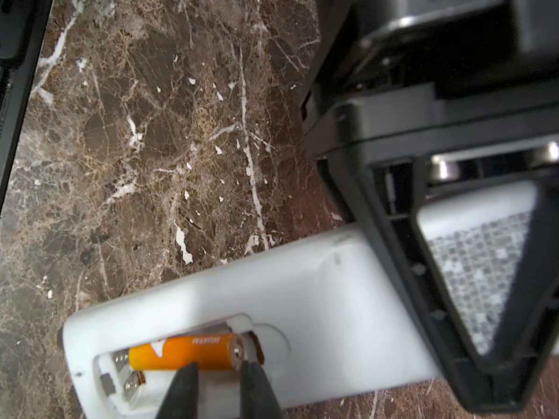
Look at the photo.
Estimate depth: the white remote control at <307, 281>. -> 10.2 cm
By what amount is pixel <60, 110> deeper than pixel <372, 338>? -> 12.0 cm
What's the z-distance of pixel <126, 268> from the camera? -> 23.3 cm
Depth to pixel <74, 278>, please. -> 21.1 cm
